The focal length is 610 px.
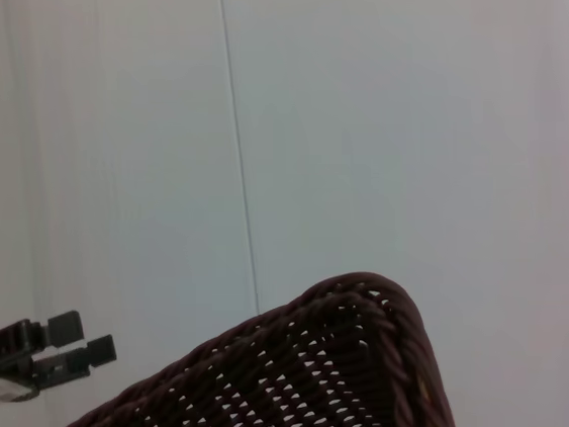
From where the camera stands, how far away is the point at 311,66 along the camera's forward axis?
0.634 m

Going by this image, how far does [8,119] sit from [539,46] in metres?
0.613

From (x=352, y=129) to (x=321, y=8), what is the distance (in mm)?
130

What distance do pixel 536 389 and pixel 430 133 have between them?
257 millimetres

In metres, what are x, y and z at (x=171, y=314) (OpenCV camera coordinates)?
(-0.131, 0.116, 0.711)

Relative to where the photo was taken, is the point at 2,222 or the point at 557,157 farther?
the point at 2,222

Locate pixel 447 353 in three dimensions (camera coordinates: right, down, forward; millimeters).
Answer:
(157, 135, 596)

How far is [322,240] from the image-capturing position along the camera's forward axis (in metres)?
0.628

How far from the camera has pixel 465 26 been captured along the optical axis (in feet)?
1.943

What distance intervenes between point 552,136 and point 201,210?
373 millimetres

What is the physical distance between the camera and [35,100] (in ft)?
2.480

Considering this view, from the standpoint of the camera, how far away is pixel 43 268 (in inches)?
30.03

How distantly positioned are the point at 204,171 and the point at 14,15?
0.319 m

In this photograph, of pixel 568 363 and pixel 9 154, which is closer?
pixel 568 363

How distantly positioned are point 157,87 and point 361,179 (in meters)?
0.260

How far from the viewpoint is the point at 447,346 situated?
0.596m

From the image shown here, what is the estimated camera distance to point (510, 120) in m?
0.576

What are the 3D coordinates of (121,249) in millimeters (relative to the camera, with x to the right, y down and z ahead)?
(-193, 43, 728)

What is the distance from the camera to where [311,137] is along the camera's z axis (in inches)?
25.11

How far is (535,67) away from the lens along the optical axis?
0.568 meters
